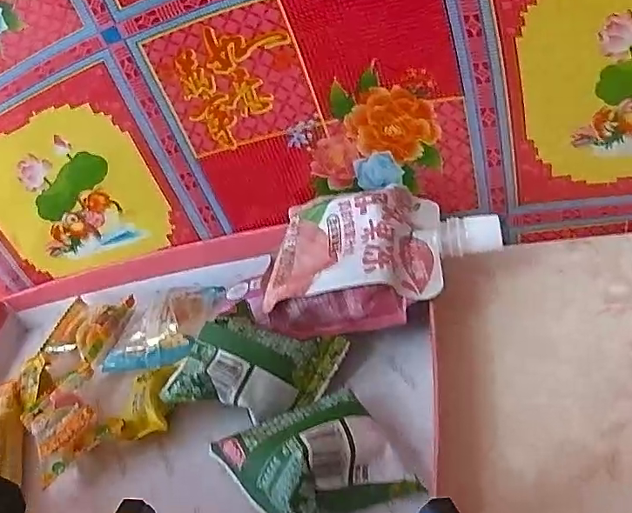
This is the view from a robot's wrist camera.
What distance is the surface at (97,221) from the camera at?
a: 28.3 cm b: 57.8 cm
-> a: 28.3 cm
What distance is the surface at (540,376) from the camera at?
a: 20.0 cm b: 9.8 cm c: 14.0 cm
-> a: 20.0 cm
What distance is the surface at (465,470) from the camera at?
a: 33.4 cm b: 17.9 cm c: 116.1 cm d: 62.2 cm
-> b: 17.9 cm
